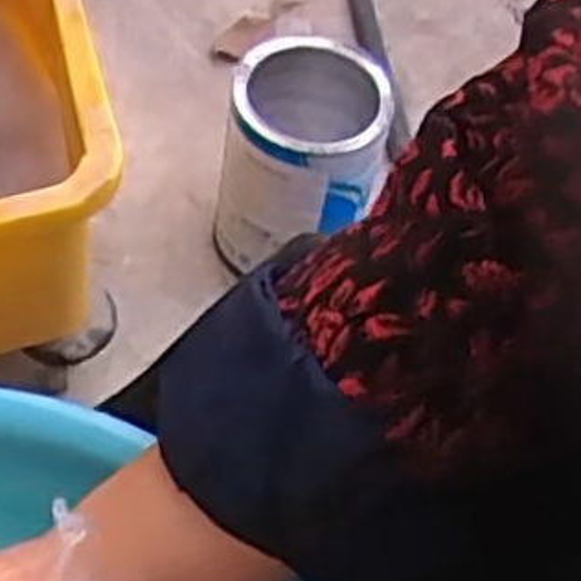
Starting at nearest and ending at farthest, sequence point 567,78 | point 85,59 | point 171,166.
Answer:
point 567,78 < point 85,59 < point 171,166

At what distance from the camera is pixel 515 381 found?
36.5 cm

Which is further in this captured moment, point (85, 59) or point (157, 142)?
point (157, 142)

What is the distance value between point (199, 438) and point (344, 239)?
0.278 feet

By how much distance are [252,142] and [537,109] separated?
1.781 ft

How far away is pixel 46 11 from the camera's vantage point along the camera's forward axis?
0.86m

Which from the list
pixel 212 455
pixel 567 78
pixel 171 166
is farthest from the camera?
pixel 171 166

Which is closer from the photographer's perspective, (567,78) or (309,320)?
(567,78)

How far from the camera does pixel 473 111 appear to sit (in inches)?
15.22

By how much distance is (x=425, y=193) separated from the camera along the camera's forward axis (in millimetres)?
363

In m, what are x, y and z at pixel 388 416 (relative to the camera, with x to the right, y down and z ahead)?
(0.032, 0.041, 0.370)

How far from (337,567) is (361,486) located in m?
0.03

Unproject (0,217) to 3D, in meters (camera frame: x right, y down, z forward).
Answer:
(-0.162, -0.041, 0.633)

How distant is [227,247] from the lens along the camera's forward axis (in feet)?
3.27

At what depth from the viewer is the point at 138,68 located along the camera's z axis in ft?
3.77

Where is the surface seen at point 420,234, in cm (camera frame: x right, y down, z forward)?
(4.1, -1.8, 36.2)

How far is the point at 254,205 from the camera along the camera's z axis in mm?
915

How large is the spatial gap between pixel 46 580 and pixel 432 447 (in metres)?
0.13

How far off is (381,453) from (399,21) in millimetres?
927

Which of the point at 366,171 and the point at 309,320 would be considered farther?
the point at 366,171

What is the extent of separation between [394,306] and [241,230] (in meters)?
0.59

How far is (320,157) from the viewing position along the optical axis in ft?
2.80

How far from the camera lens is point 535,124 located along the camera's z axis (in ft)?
1.11
